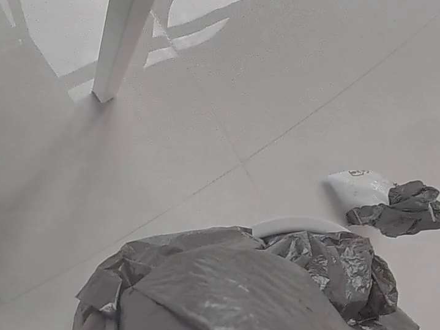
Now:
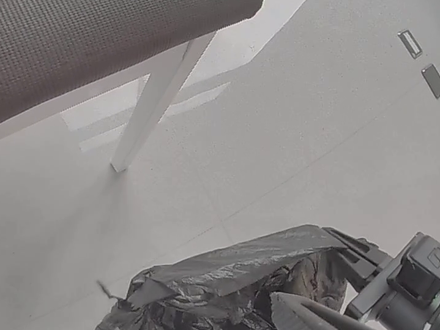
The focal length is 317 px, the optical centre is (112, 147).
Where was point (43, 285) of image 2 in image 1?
[12, 258]
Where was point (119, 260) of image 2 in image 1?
[109, 220]
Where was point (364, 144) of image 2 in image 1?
[398, 71]
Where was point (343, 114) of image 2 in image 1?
[373, 35]
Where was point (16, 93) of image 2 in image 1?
moved
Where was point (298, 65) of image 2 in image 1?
out of view
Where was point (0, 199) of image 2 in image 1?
out of view
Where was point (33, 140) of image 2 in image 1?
out of view
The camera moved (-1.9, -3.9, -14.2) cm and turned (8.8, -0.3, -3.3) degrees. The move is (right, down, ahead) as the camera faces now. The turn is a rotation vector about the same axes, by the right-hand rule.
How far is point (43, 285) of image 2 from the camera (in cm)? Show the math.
Same point in image 1: (12, 258)
Lens distortion: too large to triangulate
Estimated depth ≈ 49.5 cm
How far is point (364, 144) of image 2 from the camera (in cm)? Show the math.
Same point in image 1: (398, 71)
Lens distortion: too large to triangulate
Estimated depth ≈ 69.0 cm
